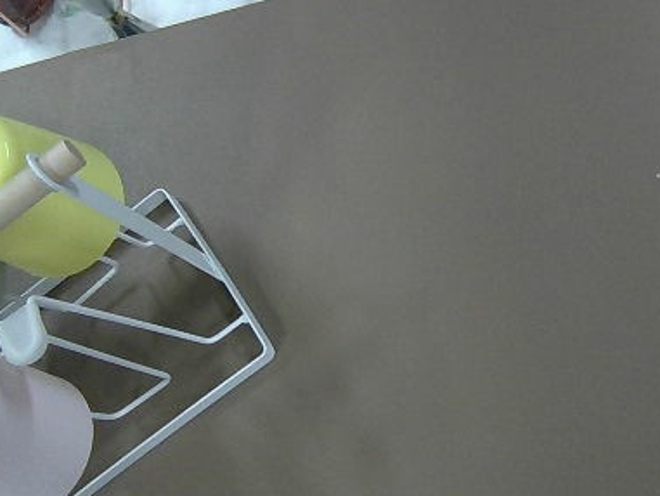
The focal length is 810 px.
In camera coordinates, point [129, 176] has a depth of 537 mm.
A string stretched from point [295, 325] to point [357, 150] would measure 114 mm.
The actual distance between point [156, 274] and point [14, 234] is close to 127 mm.
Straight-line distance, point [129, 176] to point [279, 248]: 119 mm.
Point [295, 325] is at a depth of 477 mm.
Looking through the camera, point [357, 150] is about 496 mm away.
